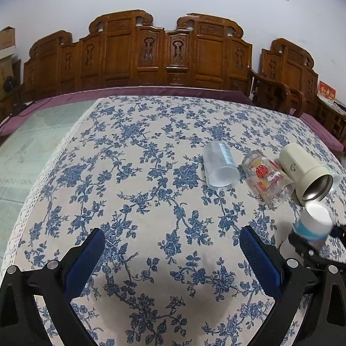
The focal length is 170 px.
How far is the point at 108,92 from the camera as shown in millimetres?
1033

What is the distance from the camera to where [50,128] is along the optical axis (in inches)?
17.91

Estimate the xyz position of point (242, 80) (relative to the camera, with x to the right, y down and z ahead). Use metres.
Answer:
(0.556, -0.758, 1.140)

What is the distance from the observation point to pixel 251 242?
0.091 metres

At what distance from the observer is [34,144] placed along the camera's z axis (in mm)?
391

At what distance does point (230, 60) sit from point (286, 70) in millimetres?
553

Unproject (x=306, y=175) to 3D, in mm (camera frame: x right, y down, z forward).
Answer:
(255, 0, 246)

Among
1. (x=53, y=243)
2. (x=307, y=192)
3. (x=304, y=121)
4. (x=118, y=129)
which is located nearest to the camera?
(x=53, y=243)

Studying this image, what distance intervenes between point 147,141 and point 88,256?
0.330m

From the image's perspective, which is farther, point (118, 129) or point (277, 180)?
point (118, 129)

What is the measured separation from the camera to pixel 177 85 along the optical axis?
46.24 inches

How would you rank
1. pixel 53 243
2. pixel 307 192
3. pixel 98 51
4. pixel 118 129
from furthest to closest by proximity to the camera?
pixel 98 51
pixel 118 129
pixel 307 192
pixel 53 243

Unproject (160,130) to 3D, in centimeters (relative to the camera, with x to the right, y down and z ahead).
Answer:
(-3.3, -11.4, 43.4)

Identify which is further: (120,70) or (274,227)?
(120,70)

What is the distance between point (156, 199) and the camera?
27.3 cm

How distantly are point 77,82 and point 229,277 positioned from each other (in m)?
1.563

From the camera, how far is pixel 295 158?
0.954ft

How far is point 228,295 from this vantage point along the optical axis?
0.545ft

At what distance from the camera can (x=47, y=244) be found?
190 mm

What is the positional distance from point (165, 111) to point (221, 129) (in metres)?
0.188

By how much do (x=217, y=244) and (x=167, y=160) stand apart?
19.5 centimetres

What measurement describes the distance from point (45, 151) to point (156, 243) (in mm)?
390

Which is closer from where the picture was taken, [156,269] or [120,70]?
[156,269]
